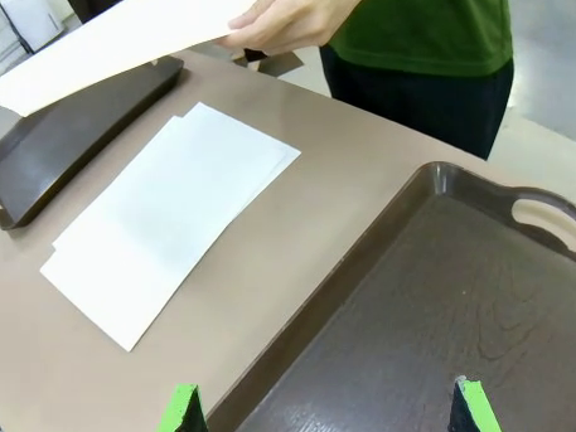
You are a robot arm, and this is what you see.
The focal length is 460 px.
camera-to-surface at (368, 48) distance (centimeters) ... 66.1
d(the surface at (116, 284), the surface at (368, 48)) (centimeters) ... 49.0
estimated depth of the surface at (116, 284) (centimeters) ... 50.4
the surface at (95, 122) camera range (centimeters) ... 71.7
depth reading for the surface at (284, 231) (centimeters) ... 48.6
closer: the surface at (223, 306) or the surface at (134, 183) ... surface at (223, 306)
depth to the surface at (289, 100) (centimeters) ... 61.9
